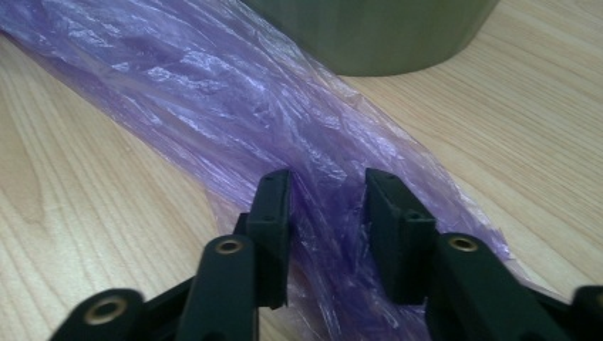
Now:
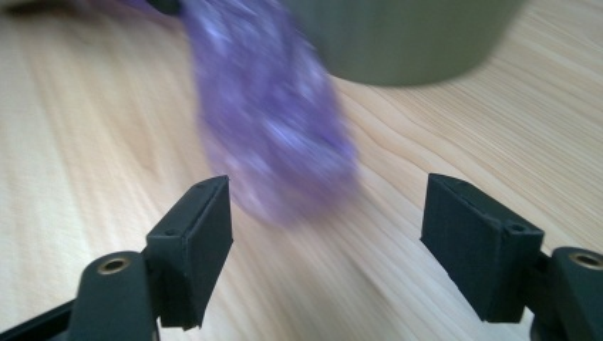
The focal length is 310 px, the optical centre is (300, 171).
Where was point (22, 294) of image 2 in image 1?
out of view
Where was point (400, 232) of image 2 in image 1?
hidden
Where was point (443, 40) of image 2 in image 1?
[434, 13]
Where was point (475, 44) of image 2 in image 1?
[469, 17]
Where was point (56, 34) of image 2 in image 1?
out of view
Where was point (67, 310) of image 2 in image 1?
on the gripper
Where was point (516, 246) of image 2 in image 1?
on the gripper
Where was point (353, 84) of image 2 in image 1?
[320, 75]
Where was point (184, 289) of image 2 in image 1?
on the gripper
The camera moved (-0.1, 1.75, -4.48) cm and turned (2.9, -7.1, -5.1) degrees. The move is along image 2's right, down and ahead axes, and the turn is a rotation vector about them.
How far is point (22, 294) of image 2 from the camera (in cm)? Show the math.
Same point in image 1: out of view, so can't triangulate
Estimated depth ≈ 13.0 cm
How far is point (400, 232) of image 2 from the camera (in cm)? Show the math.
Same point in image 1: hidden, so can't triangulate
Estimated depth ≈ 13.9 cm
